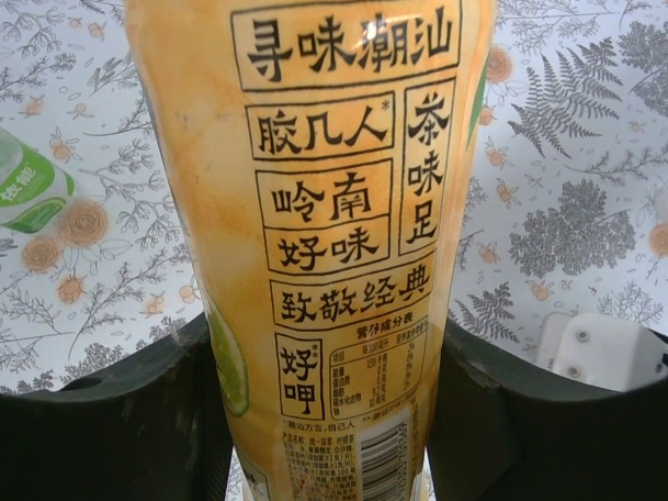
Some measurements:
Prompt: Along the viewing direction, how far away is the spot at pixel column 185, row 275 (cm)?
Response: 35.8 centimeters

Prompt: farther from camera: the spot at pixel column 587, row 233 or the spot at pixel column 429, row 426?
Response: the spot at pixel column 587, row 233

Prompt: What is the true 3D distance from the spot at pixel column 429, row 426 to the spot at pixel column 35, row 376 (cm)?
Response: 35.3 centimeters

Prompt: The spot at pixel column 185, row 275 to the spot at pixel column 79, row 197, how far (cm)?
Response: 11.3 centimeters

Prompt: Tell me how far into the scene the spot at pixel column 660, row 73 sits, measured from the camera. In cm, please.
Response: 45.1 centimeters

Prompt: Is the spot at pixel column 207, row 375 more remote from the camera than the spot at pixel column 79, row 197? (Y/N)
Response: N

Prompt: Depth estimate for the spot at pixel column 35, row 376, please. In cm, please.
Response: 33.2 centimeters

